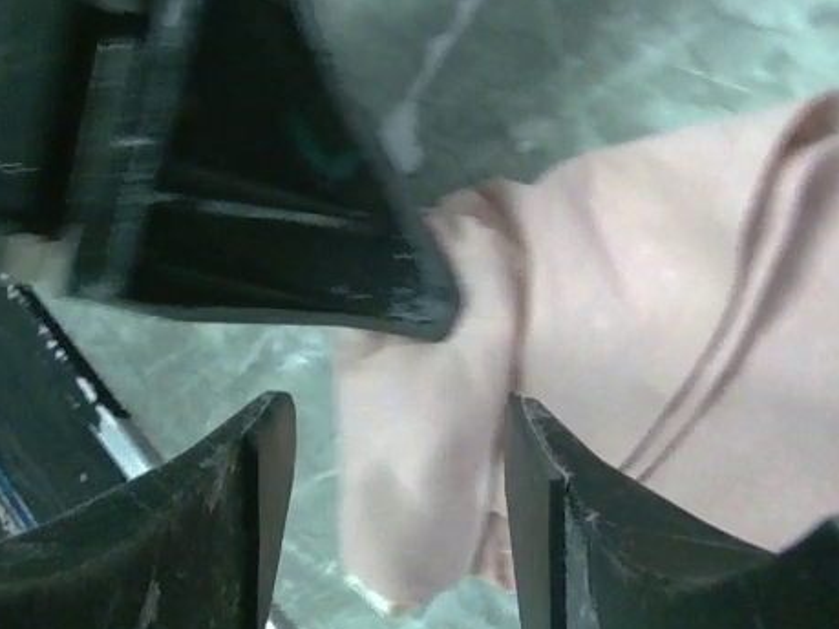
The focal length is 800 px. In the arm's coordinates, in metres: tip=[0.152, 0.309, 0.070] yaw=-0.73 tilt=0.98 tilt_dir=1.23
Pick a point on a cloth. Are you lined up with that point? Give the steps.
Cloth: at (763, 298)
Where the gripper would land if it went straight down: (522, 389)
Error right in the image ≈ 0.057 m
Error up in the image ≈ 0.022 m
Image right, in the arm's axes = (cos(yaw), sin(yaw)) = (cos(-0.73), sin(-0.73)) = (0.745, -0.667)
Image up, in the arm's axes = (-sin(yaw), cos(yaw)) = (0.667, 0.745)
Move = error right × image right + error up × image up = 0.057 × (0.745, -0.667) + 0.022 × (0.667, 0.745) = (0.057, -0.022) m
New position = tip + move = (0.152, 0.309) + (0.057, -0.022) = (0.209, 0.287) m
Length of the move = √(0.057² + (-0.022)²) = 0.061 m
Lined up (within 0.02 m)? 0.061 ≥ 0.02, so no
